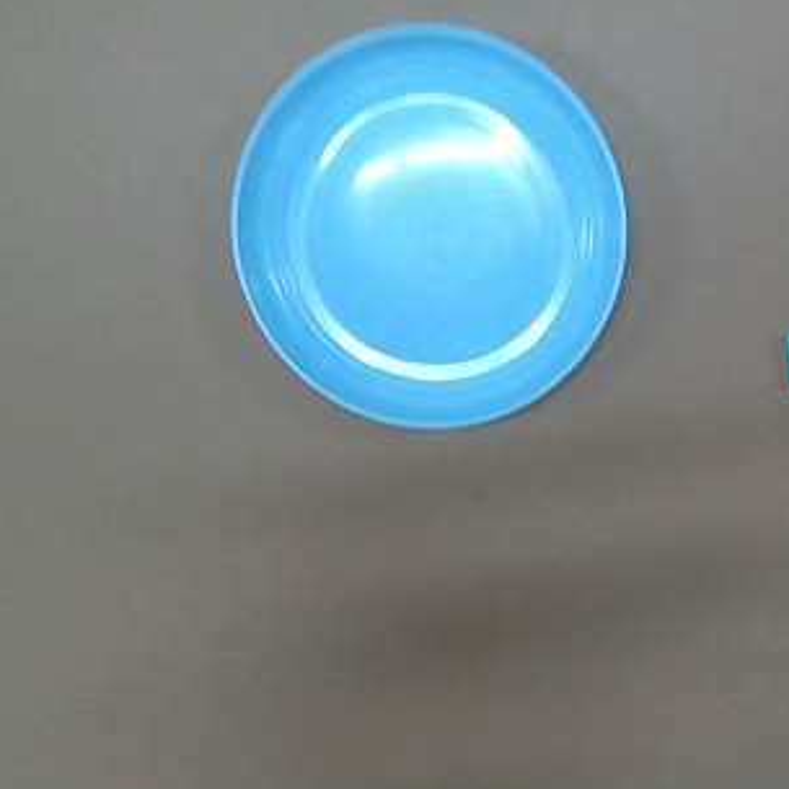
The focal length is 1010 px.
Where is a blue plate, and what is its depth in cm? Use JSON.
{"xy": [430, 213], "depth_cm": 51.9}
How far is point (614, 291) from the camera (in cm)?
51.4
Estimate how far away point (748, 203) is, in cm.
52.9
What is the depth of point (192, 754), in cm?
58.4
